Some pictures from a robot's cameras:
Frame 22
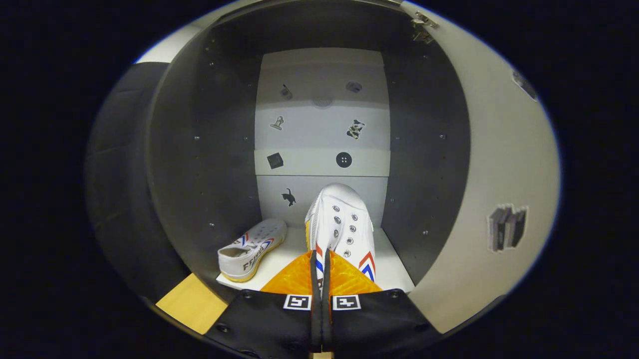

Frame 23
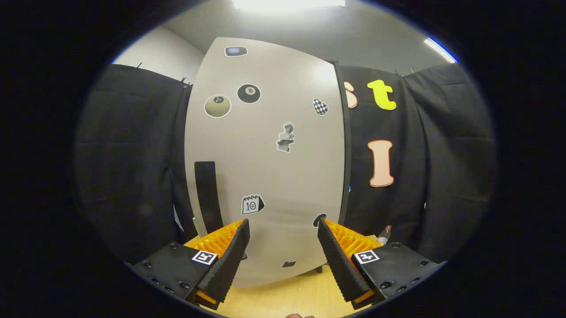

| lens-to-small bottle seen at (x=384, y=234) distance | 18.6 in |
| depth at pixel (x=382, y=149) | 26.6 in |
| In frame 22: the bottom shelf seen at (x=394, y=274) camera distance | 9.5 in |
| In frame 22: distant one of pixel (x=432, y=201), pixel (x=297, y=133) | pixel (x=297, y=133) |
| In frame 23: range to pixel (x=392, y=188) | 26.2 in |
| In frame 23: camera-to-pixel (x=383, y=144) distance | 26.5 in |
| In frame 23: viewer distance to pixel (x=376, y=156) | 27.0 in |
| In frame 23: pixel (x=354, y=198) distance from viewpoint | 28.1 in |
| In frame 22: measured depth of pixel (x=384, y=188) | 16.4 in |
